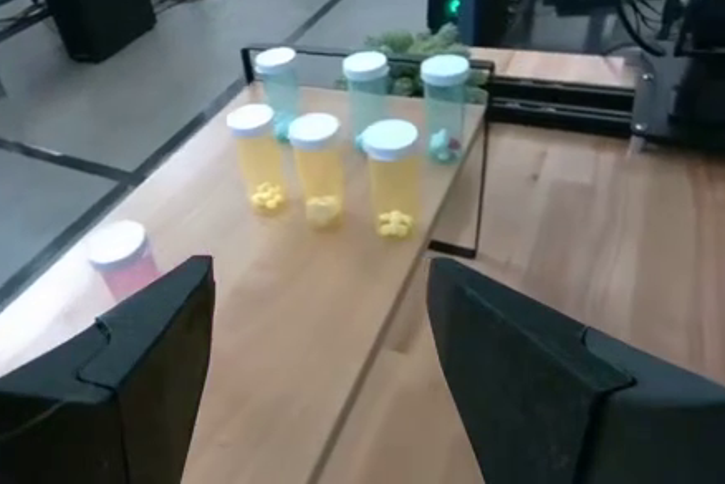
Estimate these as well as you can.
**What's the depth of the white cap at x=388, y=136 in this frame? (Unit: cm) Just the number.**
26.0

**Compute the real length of the yellow bottle at x=315, y=128. (Unit: cm) Just the number.**
6.5

**how far away is the pink bottle at x=120, y=246 from the camera in this shot
(Unit: cm) Just the number.**
22.7

**Any idea how far the pink bottle at x=120, y=246 is from the white cap at x=388, y=136? (Unit: cm) Just the number.**
13.4

**Test: the yellow bottle at x=315, y=128 width greater than 4.2 cm? Write 1 for yes and 0 for no.**
0

